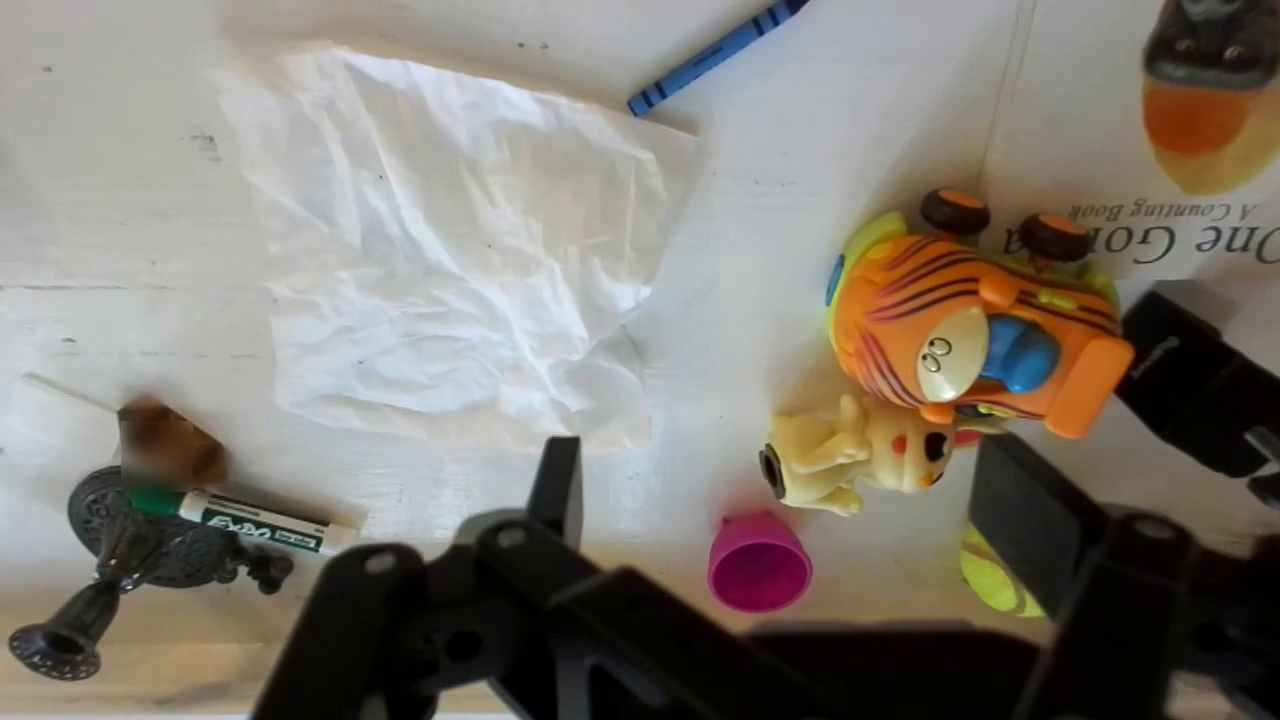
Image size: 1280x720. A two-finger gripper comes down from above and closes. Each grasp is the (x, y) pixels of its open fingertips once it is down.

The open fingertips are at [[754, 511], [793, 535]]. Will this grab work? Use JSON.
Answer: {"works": false, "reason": "too_narrow"}

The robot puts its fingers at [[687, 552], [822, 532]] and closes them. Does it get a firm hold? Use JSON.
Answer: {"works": true}

